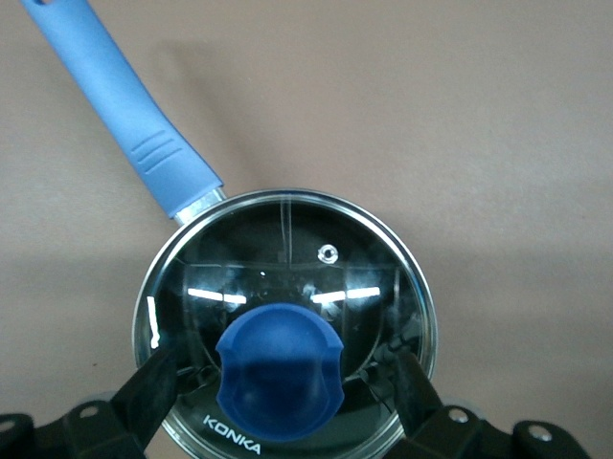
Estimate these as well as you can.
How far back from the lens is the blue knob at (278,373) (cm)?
16.4 centimeters
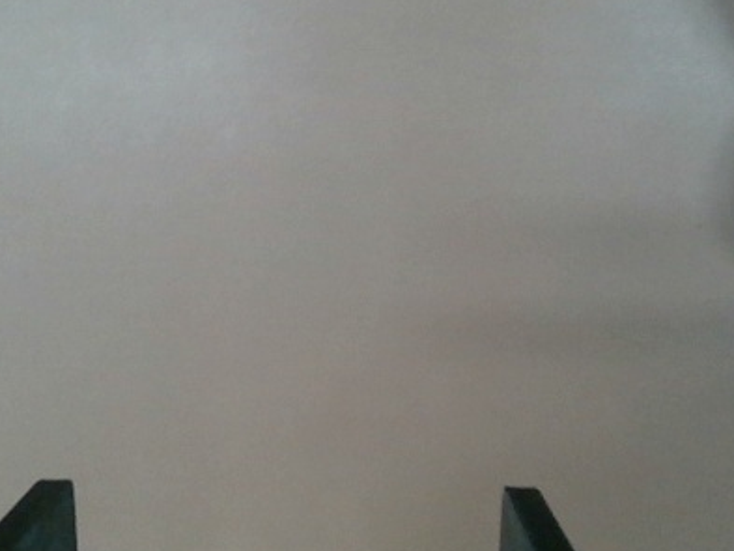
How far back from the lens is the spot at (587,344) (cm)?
65.3 centimeters
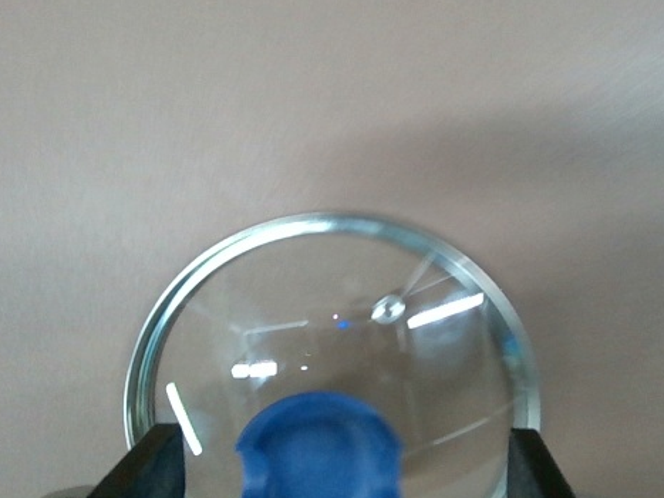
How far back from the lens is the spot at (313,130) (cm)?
22.5 centimeters
